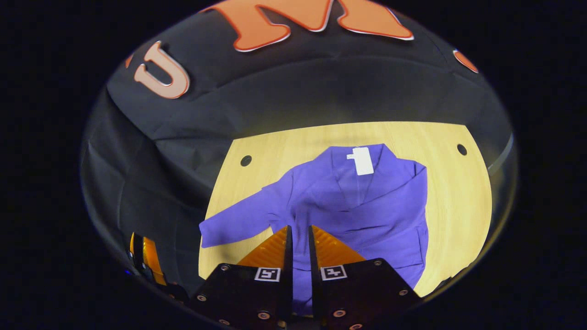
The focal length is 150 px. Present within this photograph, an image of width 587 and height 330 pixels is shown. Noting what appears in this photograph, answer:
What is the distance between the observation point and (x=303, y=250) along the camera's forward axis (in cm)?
30.9

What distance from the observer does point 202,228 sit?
43.4 cm

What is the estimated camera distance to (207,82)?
0.946ft

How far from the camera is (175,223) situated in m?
0.697

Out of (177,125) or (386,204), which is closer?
(386,204)

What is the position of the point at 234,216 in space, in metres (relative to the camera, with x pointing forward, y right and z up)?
(0.435, -0.198, -0.175)

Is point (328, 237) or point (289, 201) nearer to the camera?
point (328, 237)

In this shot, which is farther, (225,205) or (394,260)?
(225,205)

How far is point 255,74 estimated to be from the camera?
11.08 inches

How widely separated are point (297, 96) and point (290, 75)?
3.28 inches

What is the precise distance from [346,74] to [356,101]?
0.364ft

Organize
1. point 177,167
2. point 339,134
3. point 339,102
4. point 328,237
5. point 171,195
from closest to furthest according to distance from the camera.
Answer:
1. point 328,237
2. point 339,102
3. point 339,134
4. point 177,167
5. point 171,195

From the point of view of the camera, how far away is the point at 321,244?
0.101 m

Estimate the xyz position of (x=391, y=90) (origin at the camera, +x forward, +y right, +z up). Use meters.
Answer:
(0.278, 0.261, 0.240)

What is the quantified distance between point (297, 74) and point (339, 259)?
0.382 meters

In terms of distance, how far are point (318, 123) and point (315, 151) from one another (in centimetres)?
12.6

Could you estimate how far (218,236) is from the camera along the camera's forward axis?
1.338 ft

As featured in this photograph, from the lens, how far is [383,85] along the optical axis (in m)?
0.270

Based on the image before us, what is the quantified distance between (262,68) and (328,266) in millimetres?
395

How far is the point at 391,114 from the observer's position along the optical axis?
1.269ft

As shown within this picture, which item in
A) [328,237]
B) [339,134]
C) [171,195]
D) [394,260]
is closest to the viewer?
[328,237]

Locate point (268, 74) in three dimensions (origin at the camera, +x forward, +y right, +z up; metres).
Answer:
(0.280, -0.064, 0.258)

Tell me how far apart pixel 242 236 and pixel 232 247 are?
6.2 cm
